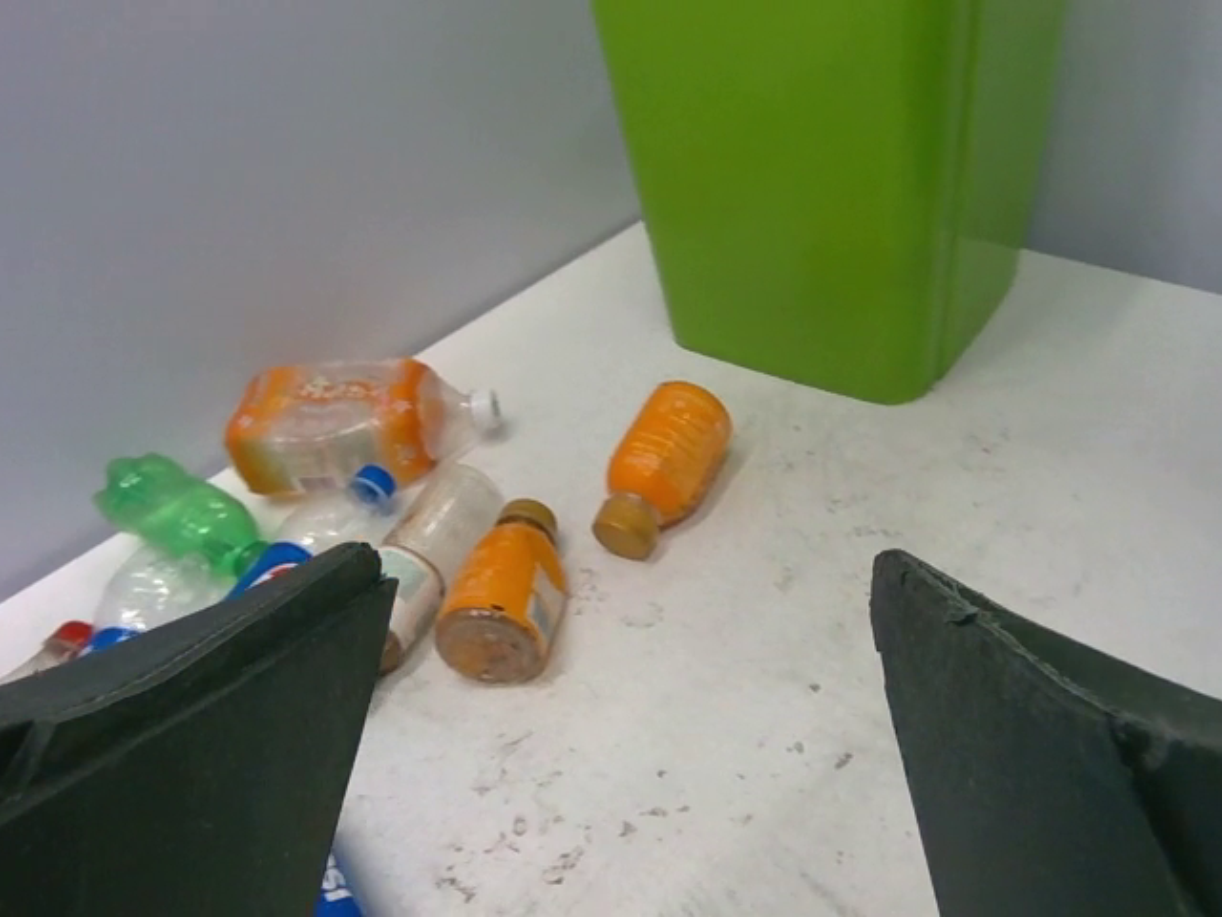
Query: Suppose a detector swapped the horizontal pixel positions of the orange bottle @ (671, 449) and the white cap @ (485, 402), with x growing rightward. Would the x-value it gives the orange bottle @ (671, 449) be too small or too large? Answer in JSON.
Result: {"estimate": "too small"}
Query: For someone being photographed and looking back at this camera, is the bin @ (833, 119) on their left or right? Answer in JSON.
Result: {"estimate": "left"}
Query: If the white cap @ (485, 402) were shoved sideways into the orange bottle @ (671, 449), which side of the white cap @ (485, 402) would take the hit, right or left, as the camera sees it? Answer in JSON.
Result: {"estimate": "right"}
